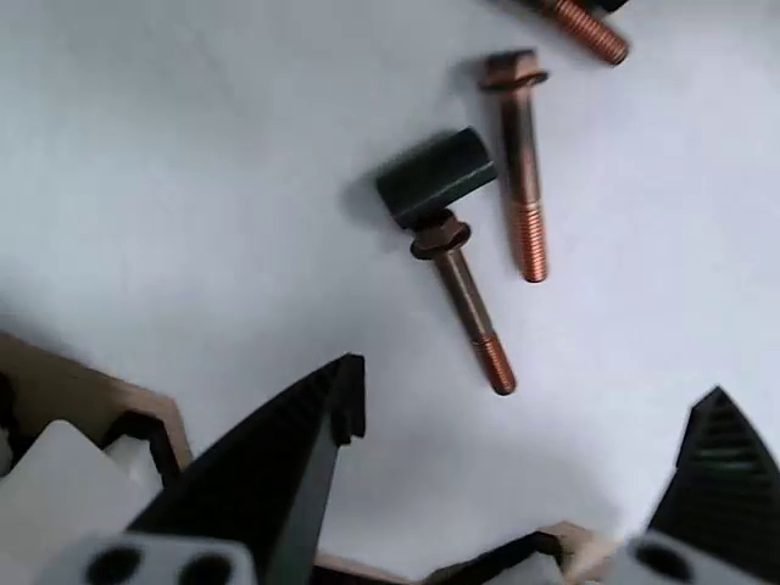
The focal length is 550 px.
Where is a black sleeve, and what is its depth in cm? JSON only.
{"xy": [436, 178], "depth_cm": 17.0}
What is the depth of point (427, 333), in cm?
20.1
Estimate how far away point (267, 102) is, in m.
0.169
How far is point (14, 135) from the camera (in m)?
0.164
